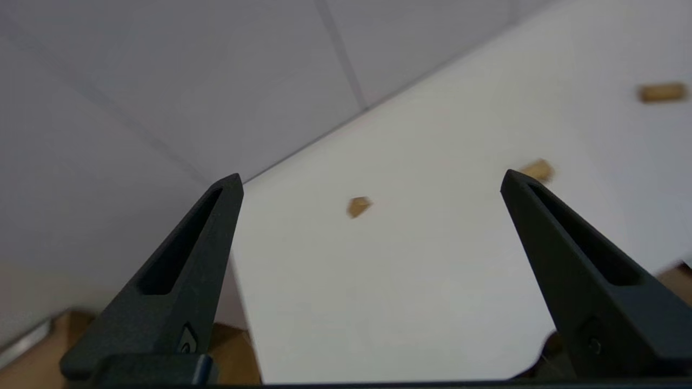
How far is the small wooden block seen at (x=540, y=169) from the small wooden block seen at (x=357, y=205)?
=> 33 cm.
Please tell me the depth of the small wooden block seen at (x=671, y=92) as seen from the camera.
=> 60 cm.
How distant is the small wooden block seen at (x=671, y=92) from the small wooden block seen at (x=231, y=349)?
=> 160 cm.
